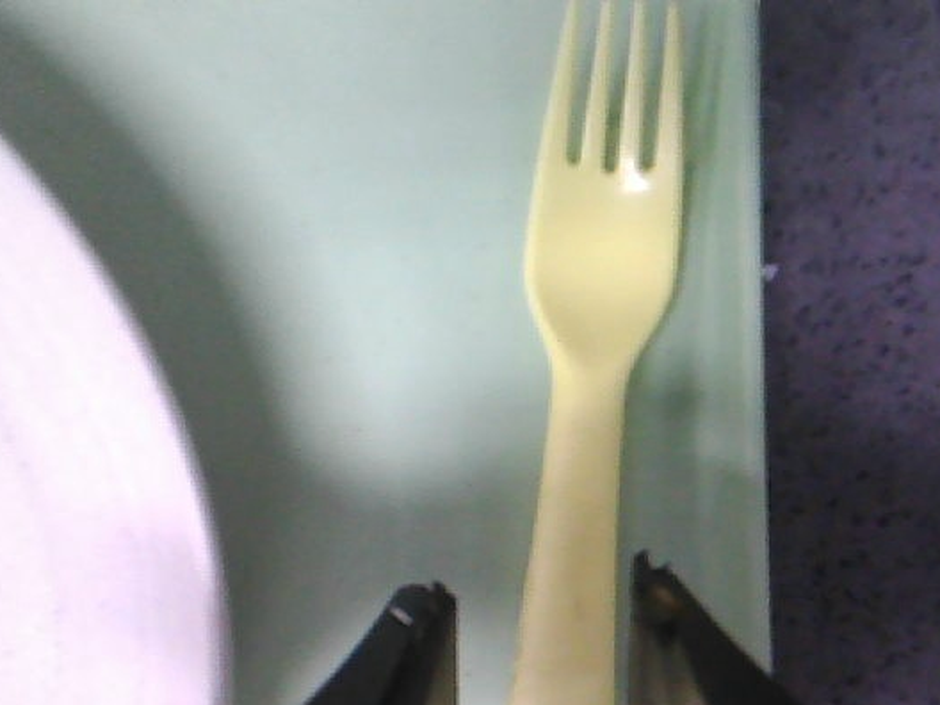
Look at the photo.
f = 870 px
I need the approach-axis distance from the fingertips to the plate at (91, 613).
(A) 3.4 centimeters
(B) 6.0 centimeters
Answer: (A) 3.4 centimeters
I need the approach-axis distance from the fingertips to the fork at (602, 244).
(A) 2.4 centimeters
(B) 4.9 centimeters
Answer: (B) 4.9 centimeters
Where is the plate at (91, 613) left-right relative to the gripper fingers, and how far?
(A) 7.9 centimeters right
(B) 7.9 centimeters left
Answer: (B) 7.9 centimeters left
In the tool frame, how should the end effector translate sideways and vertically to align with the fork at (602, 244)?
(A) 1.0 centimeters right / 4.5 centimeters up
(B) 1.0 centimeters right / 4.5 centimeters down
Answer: (A) 1.0 centimeters right / 4.5 centimeters up
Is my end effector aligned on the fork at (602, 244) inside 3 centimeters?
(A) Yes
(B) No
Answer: (B) No
